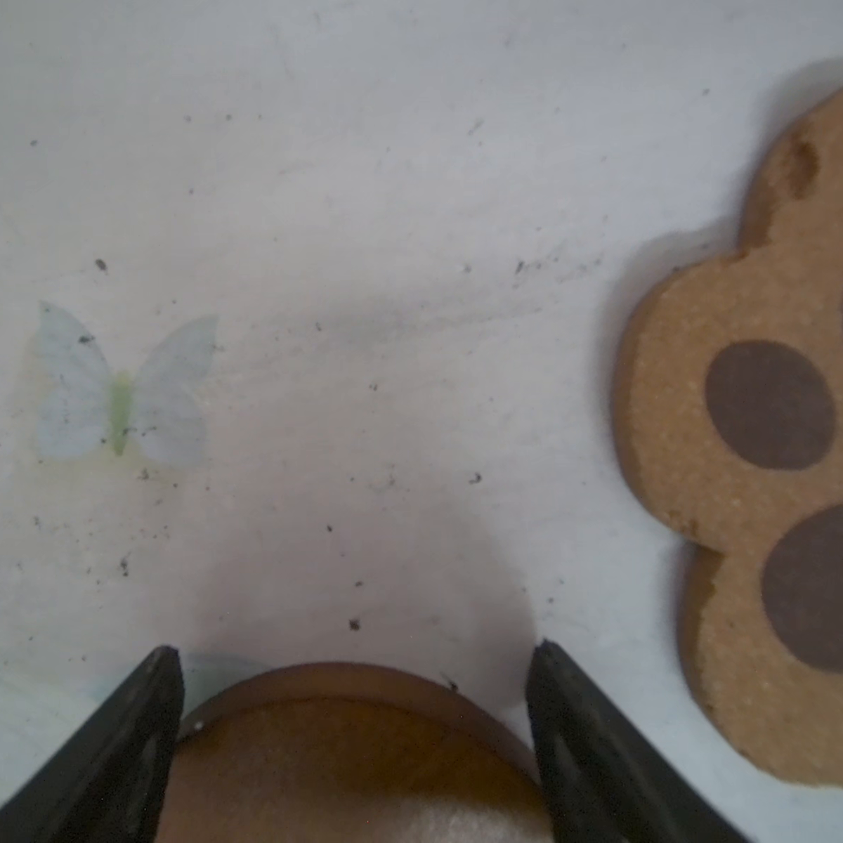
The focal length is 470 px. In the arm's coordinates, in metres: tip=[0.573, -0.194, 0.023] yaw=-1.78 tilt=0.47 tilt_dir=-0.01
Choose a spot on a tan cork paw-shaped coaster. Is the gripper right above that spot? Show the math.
Tan cork paw-shaped coaster: pixel (830, 402)
Going straight down, the gripper lands at: (353, 674)
Offset right in the picture ≈ 0.088 m
Offset up in the picture ≈ 0.051 m
Picture right, in the arm's axes = (cos(yaw), sin(yaw)) = (cos(-1.78), sin(-1.78)) = (-0.208, -0.978)
Picture up, in the arm's axes = (-sin(yaw), cos(yaw)) = (0.978, -0.208)
Move = offset right * picture right + offset up * picture up = 0.088 * (-0.208, -0.978) + 0.051 * (0.978, -0.208) = (0.032, -0.097) m
Target = tip + move = (0.573, -0.194) + (0.032, -0.097) = (0.605, -0.291) m
Length of the move = sqrt(0.032^2 + (-0.097)^2) = 0.102 m
Lined up (within 0.02 m)? 0.102 >= 0.02, so no
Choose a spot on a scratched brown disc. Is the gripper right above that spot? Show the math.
Scratched brown disc: pixel (353, 753)
Going straight down, the gripper lands at: (353, 674)
Offset right in the picture ≈ 0.001 m
Offset up in the picture ≈ -0.012 m
Picture right, in the arm's axes = (cos(yaw), sin(yaw)) = (cos(-1.78), sin(-1.78)) = (-0.208, -0.978)
Picture up, in the arm's axes = (-sin(yaw), cos(yaw)) = (0.978, -0.208)
Move = offset right * picture right + offset up * picture up = 0.001 * (-0.208, -0.978) + (-0.012) * (0.978, -0.208) = (-0.012, 0.002) m
Target = tip + move = (0.573, -0.194) + (-0.012, 0.002) = (0.561, -0.192) m
Length of the move = sqrt((-0.012)^2 + 0.002^2) = 0.012 m
Lined up (within 0.02 m)? 0.012 < 0.02, so yes
